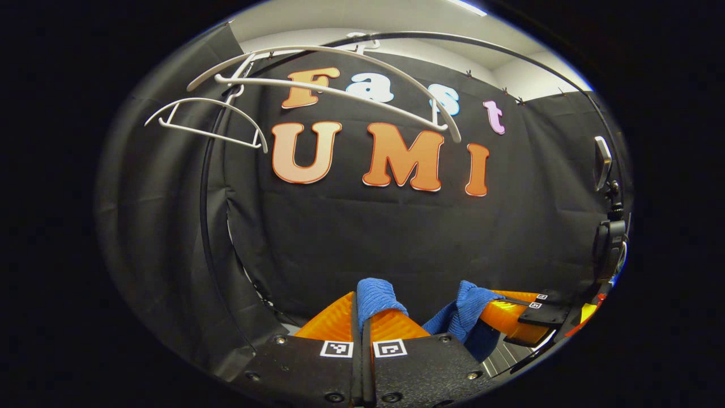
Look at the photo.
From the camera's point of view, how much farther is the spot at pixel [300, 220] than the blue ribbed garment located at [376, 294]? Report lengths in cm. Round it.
67 cm
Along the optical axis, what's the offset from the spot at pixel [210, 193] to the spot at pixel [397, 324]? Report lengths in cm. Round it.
-54 cm
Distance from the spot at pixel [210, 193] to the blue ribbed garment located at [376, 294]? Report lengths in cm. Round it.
89 cm
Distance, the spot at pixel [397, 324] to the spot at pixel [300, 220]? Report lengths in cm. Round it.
77 cm
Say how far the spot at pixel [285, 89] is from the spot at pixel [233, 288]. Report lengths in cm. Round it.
123 cm
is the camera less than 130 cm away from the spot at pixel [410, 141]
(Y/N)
Y
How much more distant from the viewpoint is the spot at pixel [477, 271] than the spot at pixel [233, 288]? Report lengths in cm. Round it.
17 cm
